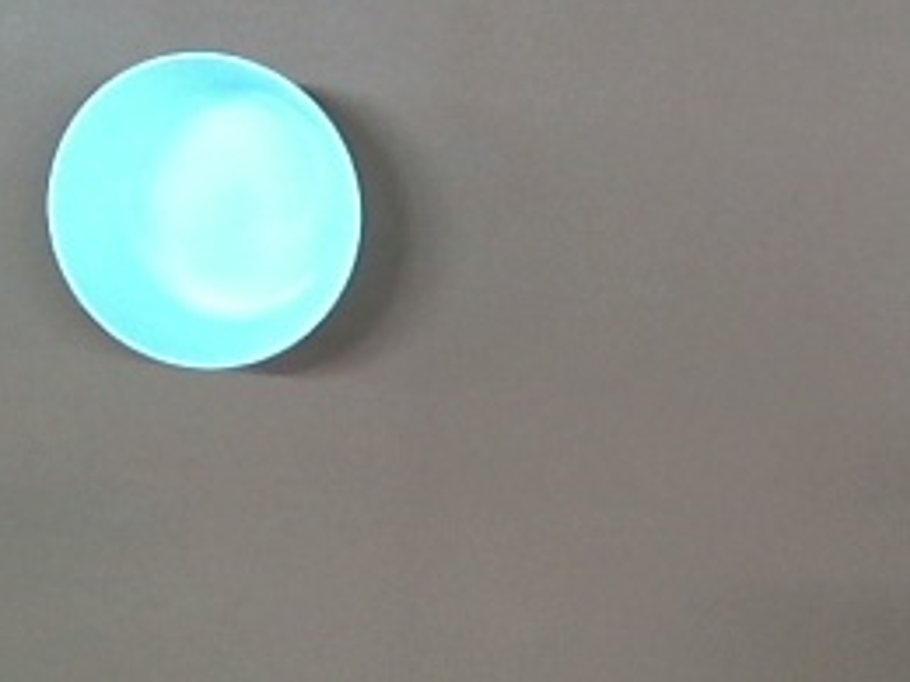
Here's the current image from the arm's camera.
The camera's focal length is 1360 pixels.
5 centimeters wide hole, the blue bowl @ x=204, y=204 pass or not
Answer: No.
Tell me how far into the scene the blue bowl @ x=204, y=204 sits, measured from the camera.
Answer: 55.0 centimeters.
